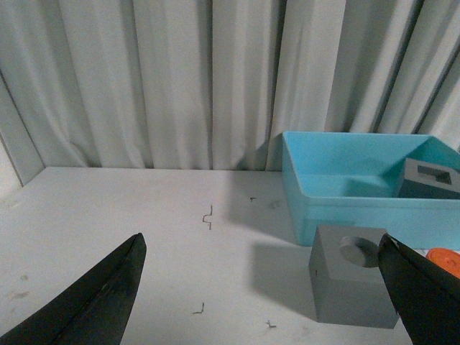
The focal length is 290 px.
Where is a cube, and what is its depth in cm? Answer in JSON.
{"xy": [350, 294], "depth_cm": 31.4}
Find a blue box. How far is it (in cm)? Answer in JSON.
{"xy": [341, 176], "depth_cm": 63.5}
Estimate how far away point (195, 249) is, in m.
0.45
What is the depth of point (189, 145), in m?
0.62
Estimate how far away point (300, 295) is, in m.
0.38
